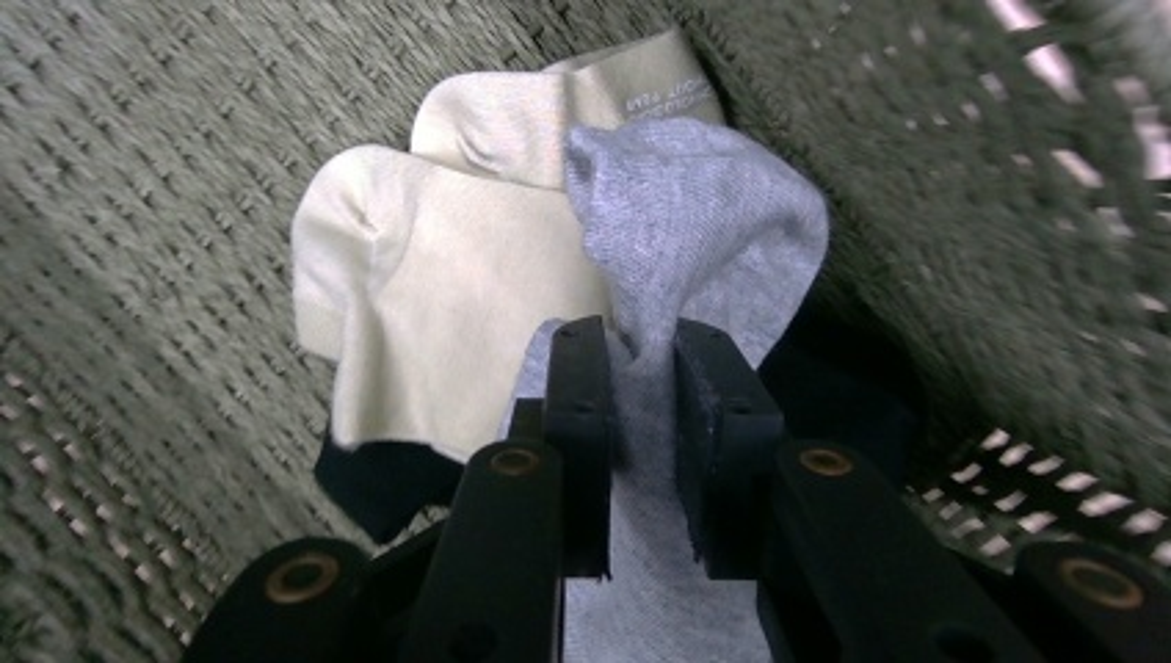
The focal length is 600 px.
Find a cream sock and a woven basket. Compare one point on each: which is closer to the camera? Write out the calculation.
Cream sock: pixel (440, 261), depth ≈ 16.8 cm
Woven basket: pixel (965, 114), depth ≈ 10.4 cm
Depths: 10.4 < 16.8
Closer: woven basket
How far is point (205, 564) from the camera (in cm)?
22.0
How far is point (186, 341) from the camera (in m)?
0.21
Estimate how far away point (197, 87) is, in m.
0.19
